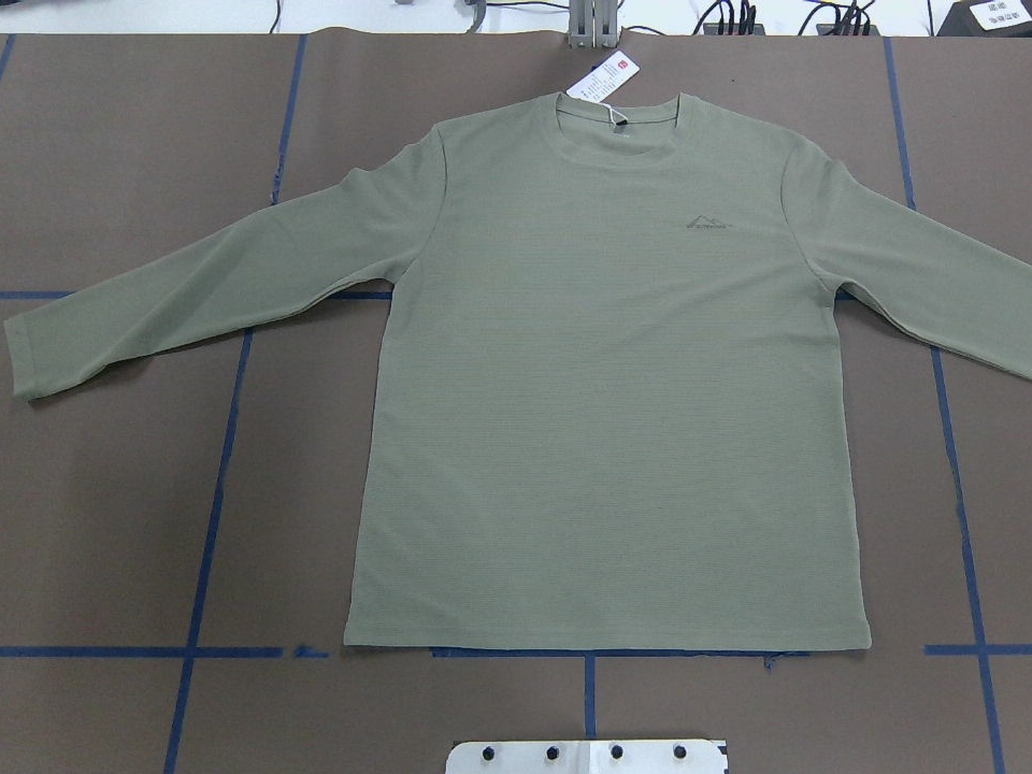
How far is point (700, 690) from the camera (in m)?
0.744
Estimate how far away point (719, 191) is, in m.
0.949
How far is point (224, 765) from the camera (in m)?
0.712
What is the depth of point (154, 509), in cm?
80.1
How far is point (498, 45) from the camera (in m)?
1.030
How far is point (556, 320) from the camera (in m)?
0.887
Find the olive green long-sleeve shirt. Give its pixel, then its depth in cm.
(610, 403), 85.2 cm
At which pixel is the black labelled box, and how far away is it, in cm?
(980, 18), 110.2 cm
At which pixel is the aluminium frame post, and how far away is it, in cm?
(592, 23), 99.0 cm
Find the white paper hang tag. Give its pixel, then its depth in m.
(606, 76), 1.016 m
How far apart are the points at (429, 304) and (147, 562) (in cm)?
40.3
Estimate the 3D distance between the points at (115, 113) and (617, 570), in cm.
87.6
